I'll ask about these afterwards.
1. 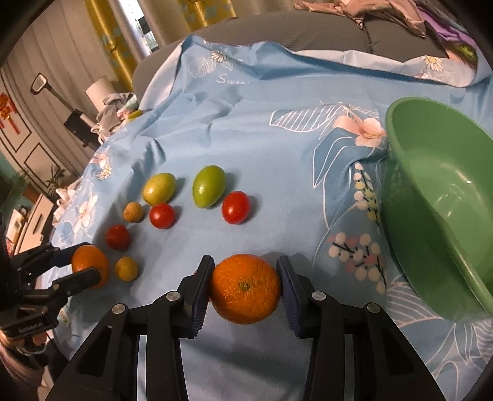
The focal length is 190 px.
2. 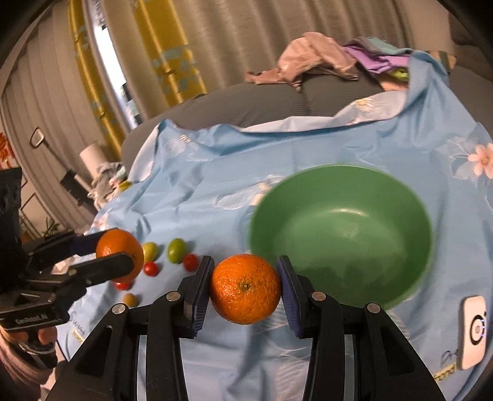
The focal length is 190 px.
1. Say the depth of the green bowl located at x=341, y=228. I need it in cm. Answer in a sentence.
The green bowl located at x=341, y=228 appears at a camera distance of 24.8 centimeters.
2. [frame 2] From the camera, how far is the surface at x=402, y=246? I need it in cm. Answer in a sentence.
The picture puts the surface at x=402, y=246 at a depth of 17.5 centimeters.
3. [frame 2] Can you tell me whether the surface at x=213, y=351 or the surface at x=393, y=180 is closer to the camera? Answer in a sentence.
Of the surface at x=393, y=180 and the surface at x=213, y=351, the one nearer the lens is the surface at x=213, y=351.
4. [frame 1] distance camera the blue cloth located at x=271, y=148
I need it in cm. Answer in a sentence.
The blue cloth located at x=271, y=148 is at a depth of 21.4 centimeters.
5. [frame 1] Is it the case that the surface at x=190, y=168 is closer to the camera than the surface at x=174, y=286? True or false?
False
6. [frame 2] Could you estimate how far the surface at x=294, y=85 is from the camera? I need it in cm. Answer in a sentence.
The surface at x=294, y=85 sits 48.3 centimeters from the camera.
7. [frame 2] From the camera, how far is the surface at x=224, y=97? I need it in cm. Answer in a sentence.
The distance between the lens and the surface at x=224, y=97 is 55.2 centimeters.
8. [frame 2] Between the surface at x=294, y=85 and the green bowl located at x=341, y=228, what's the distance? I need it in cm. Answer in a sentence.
The estimated distance from the green bowl located at x=341, y=228 to the surface at x=294, y=85 is 47.6 centimeters.
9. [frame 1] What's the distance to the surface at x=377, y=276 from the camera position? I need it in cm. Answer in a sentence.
From the look of it, the surface at x=377, y=276 is 8.3 centimeters from the camera.
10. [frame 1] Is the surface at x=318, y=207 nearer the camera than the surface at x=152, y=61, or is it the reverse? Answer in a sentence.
Measured from the camera, the closer of the surface at x=318, y=207 and the surface at x=152, y=61 is the surface at x=318, y=207.
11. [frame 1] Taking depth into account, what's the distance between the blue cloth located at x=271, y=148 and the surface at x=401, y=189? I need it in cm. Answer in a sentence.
Going straight from the blue cloth located at x=271, y=148 to the surface at x=401, y=189 covers 16.1 centimeters.
